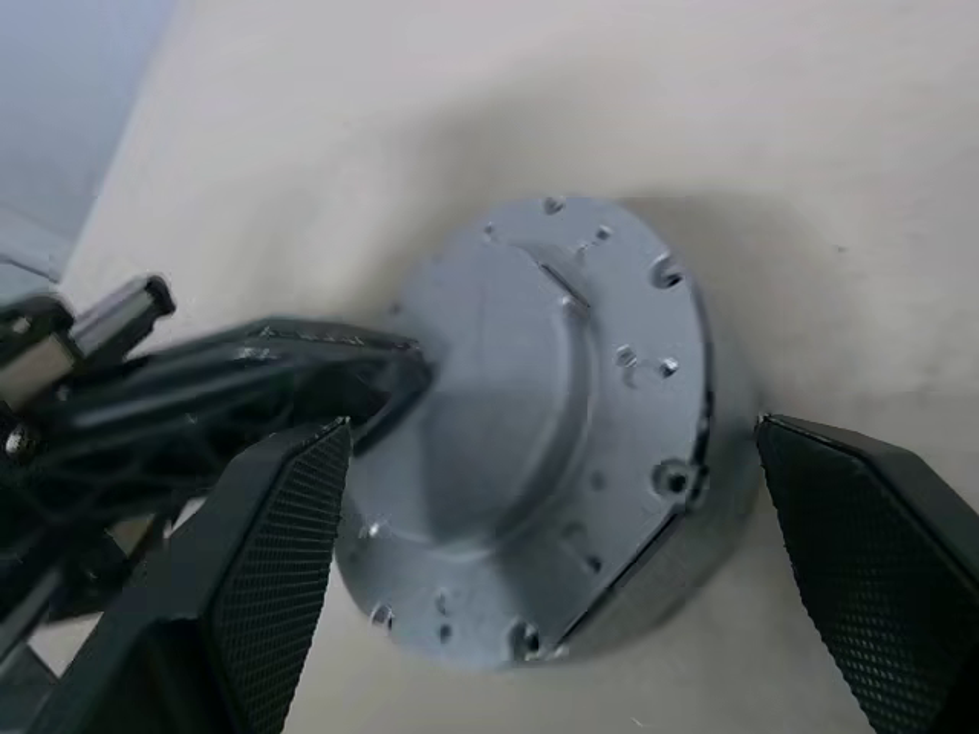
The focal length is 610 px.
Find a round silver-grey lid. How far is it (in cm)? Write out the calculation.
Position in the image: (536, 421)
Endpoints: (525, 662), (593, 199)
Size in pixels = sqrt((593 - 525)**2 + (662 - 199)**2) = 468 px
True size ~ 8.2 cm
Distance = focal length * true size / size in pixels = 610 * 8.2 / 468 = 10.7 cm
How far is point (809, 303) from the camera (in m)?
0.114
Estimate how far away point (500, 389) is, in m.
0.109
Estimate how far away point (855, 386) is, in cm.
10.5
